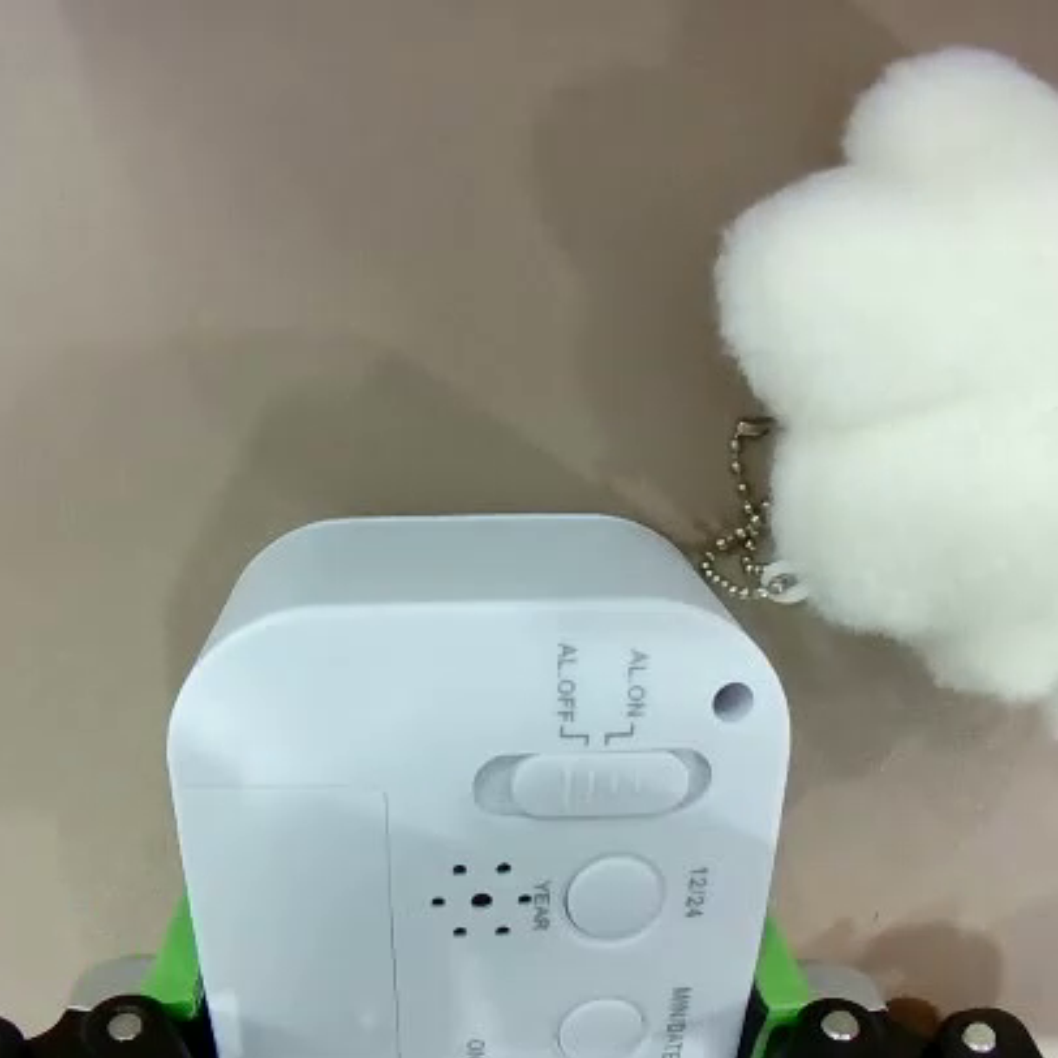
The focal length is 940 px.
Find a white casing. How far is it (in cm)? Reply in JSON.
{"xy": [459, 710], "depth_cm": 9.3}
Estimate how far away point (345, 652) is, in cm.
9.1
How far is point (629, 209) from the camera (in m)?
0.126
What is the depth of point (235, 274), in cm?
12.8
